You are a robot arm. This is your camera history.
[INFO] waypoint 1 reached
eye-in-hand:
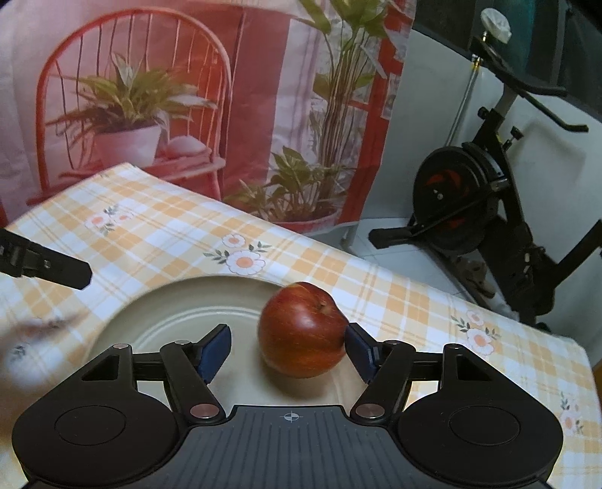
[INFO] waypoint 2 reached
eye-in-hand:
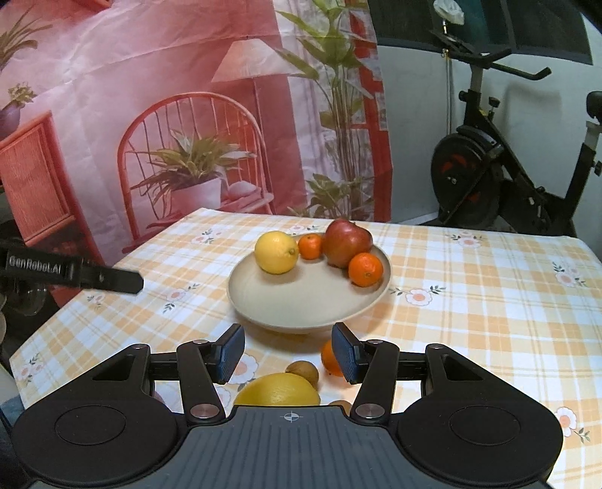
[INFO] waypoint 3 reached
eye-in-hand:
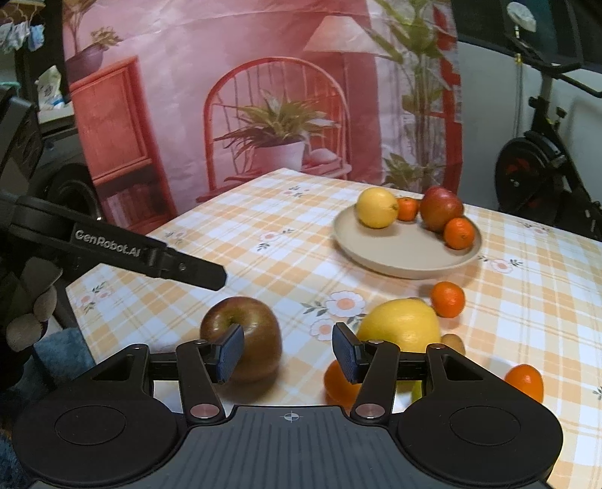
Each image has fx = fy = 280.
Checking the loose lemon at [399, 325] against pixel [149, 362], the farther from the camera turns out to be the loose lemon at [399, 325].
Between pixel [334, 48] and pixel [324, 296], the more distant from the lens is pixel [334, 48].
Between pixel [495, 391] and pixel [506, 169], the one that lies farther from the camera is pixel [506, 169].
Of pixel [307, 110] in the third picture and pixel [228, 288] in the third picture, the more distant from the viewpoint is pixel [307, 110] in the third picture.
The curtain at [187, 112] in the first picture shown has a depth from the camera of 48 cm.
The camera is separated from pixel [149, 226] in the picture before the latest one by 70 cm.
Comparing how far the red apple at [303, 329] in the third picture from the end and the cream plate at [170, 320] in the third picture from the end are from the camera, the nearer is the red apple.
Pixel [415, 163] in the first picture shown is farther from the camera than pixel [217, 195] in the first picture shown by 58 cm.
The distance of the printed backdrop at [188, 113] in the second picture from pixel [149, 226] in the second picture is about 32 cm.
